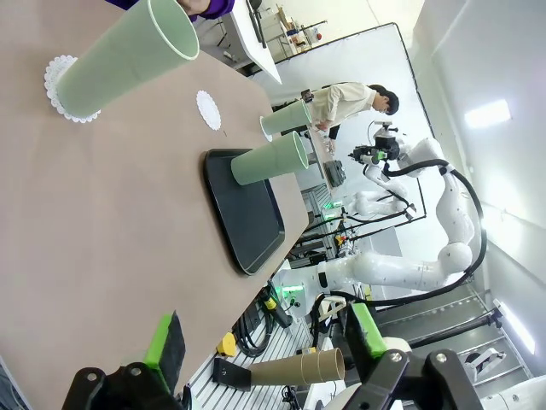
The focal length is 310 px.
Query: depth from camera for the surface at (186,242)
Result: 17.9 inches
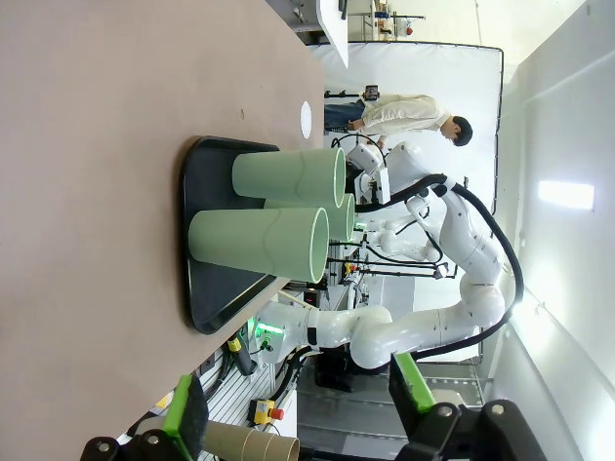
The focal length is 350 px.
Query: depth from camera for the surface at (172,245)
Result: 14.7 inches
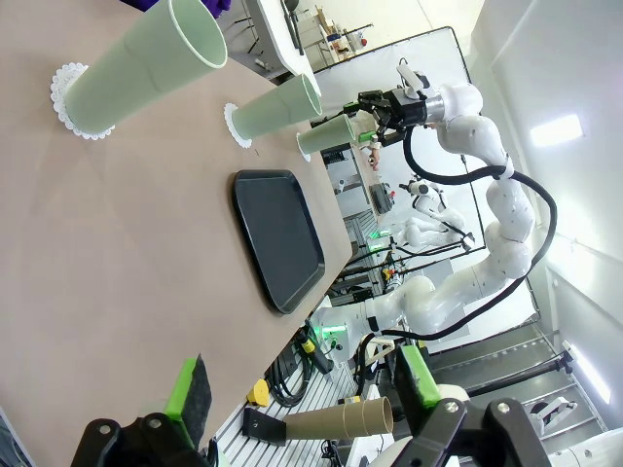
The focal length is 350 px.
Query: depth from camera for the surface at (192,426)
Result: 3.9 inches
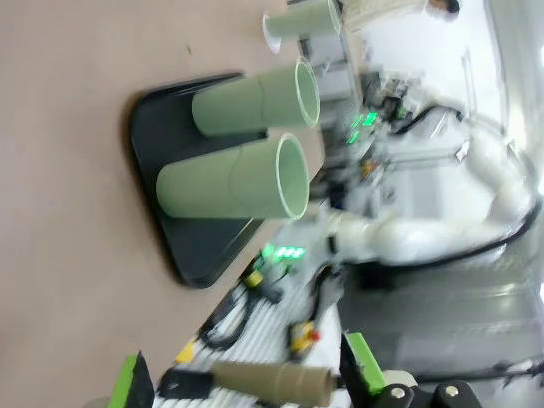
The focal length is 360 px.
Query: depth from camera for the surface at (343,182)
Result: 81.9 inches
